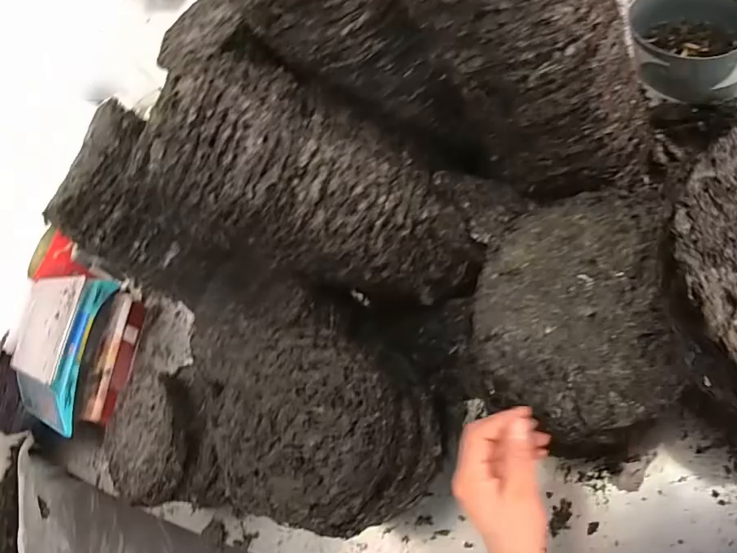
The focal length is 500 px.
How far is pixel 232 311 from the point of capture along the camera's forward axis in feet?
2.175

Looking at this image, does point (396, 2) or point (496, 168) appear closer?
point (396, 2)

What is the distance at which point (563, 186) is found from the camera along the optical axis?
52.6 centimetres

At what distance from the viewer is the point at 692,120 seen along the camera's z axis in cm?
53.7

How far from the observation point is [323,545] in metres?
0.564

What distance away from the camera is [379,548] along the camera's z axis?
1.736ft

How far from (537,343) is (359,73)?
1.250ft

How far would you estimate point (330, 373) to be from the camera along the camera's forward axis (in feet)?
1.587

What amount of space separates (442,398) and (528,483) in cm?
24.4

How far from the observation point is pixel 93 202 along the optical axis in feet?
1.951

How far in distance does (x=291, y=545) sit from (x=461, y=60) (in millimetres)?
606

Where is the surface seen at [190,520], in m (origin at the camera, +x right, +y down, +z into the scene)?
(-0.303, 0.387, 0.714)

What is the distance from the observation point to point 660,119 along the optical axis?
1.863ft

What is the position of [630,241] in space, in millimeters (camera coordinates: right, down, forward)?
(214, -31, 372)

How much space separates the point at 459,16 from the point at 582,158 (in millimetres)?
204

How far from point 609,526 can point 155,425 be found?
23.04 inches

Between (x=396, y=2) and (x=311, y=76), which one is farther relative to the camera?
(x=311, y=76)

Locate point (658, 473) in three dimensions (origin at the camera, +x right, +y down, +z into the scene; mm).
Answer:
(282, 196, 408)

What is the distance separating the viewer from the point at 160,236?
26.25 inches

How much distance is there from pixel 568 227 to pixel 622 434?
183 mm
